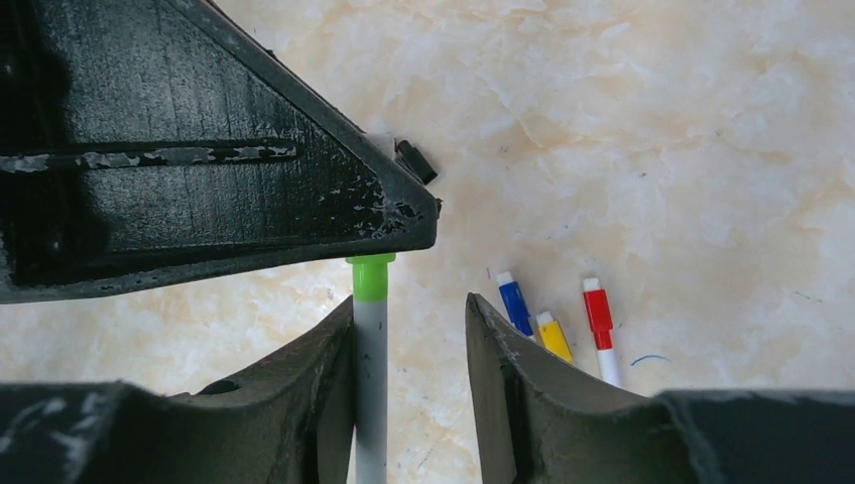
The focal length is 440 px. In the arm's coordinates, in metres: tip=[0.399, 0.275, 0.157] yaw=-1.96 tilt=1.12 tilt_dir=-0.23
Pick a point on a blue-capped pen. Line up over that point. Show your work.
Blue-capped pen: at (508, 287)
Spot straight below the gripper: (486, 322)
Offset right in the picture: about 0.017 m
Offset up in the picture: about 0.020 m
Picture right, in the arm's axes = (cos(yaw), sin(yaw)) = (cos(-1.96), sin(-1.96)) = (-0.379, -0.925)
Picture up, in the arm's axes = (-sin(yaw), cos(yaw)) = (0.925, -0.379)
Move = offset right * picture right + offset up * picture up = 0.017 * (-0.379, -0.925) + 0.020 * (0.925, -0.379) = (0.012, -0.023) m
Target = tip + move = (0.399, 0.275) + (0.012, -0.023) = (0.411, 0.252) m
Length of the move = sqrt(0.012^2 + (-0.023)^2) = 0.026 m
Already lined up (within 0.02 m)? 0.026 >= 0.02, so no
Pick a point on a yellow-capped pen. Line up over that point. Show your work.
Yellow-capped pen: at (547, 325)
Spot straight below the gripper: (486, 322)
Offset right in the picture: about 0.039 m
Offset up in the picture: about -0.002 m
Picture right, in the arm's axes = (cos(yaw), sin(yaw)) = (cos(-1.96), sin(-1.96)) = (-0.379, -0.925)
Picture up, in the arm's axes = (-sin(yaw), cos(yaw)) = (0.925, -0.379)
Move = offset right * picture right + offset up * picture up = 0.039 * (-0.379, -0.925) + (-0.002) * (0.925, -0.379) = (-0.017, -0.035) m
Target = tip + move = (0.399, 0.275) + (-0.017, -0.035) = (0.382, 0.240) m
Length of the move = sqrt((-0.017)^2 + (-0.035)^2) = 0.039 m
Already lined up (within 0.02 m)? 0.039 >= 0.02, so no
